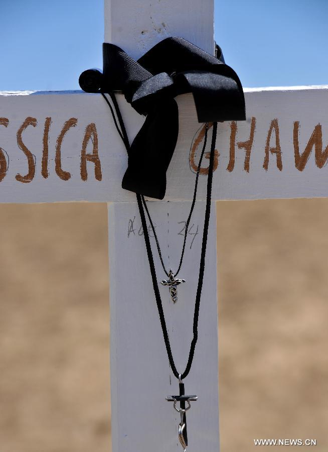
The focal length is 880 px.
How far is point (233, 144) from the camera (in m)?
0.725
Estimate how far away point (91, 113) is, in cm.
71.5
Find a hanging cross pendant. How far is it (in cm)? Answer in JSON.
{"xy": [172, 285], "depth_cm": 72.0}
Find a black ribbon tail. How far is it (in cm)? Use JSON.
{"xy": [153, 151], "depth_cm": 70.0}
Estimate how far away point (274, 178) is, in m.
0.726
